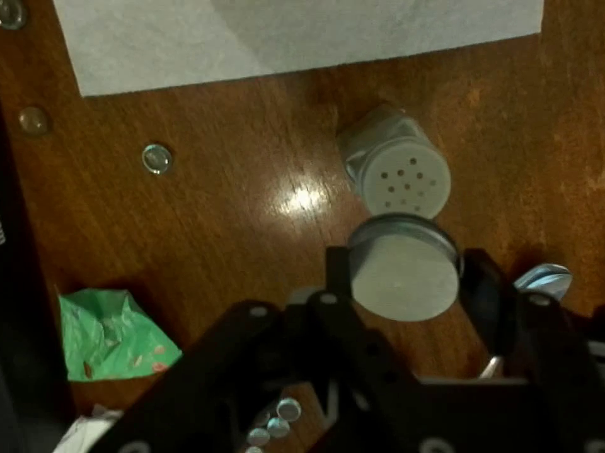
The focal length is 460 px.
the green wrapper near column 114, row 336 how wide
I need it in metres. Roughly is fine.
Around 0.07 metres
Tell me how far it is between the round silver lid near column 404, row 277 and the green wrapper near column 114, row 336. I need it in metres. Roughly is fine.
Around 0.24 metres
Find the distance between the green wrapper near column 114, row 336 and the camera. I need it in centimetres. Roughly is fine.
Around 32 centimetres
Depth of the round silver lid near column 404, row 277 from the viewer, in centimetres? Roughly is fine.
Around 16 centimetres
